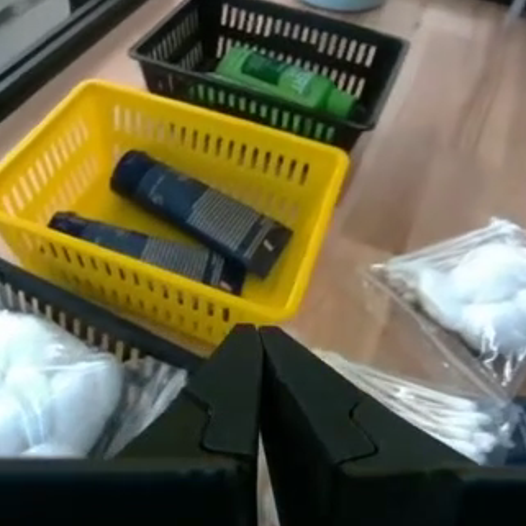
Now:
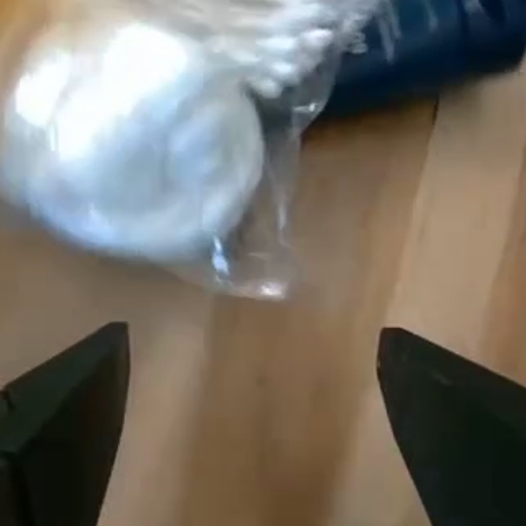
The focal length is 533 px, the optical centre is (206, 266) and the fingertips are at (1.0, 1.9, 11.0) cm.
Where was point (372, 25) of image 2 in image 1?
[517, 430]
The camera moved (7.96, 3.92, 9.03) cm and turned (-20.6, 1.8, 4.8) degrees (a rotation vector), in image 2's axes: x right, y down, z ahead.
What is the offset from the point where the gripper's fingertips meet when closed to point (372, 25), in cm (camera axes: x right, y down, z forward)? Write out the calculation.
In image 1: (517, 430)
Lens distortion: small
With the camera's turn undone = (517, 430) rotated by (20.6, -1.8, -4.8) degrees = (489, 208)
Shift in y = 208 − 25 = 183 px
Pixels from centre = 208 − 266 = -58 px
Depth = (focal length × move down − pixels from centre × move ahead) ÷ shift = (533 × 3.92 − (-58) × 9.03) ÷ 183 = (2089.36 − (-523.74)) ÷ 183 = 2613.1 ÷ 183 = 14.3 cm
Right of the camera = (x − centre x) × depth ÷ focal length = (372 − 206) × 14.3 ÷ 533 = 4.5 cm
Down from the camera = (y − centre y) × depth ÷ focal length = (25 − 266) × 14.3 ÷ 533 = -6.5 cm
Offset = (right, down, depth) − fingertips = (4.5, -6.5, 14.3) − (1.0, 1.9, 11.0) = (3.5, -8.4, 3.3) cm
Would closing now pinch that exact spot? no
